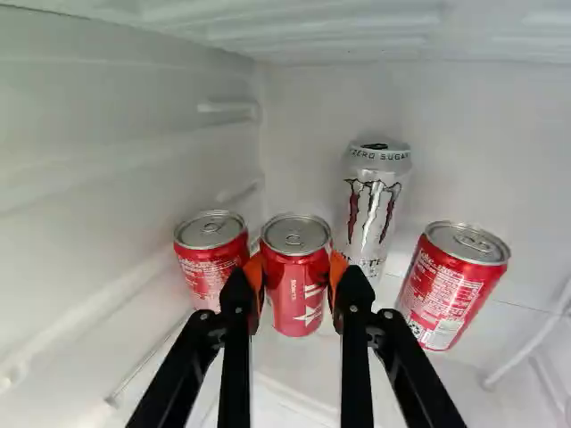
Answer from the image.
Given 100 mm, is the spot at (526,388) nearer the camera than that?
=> No
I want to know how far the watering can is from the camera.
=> I can't spot any watering can.
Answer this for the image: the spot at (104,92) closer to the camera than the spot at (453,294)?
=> Yes
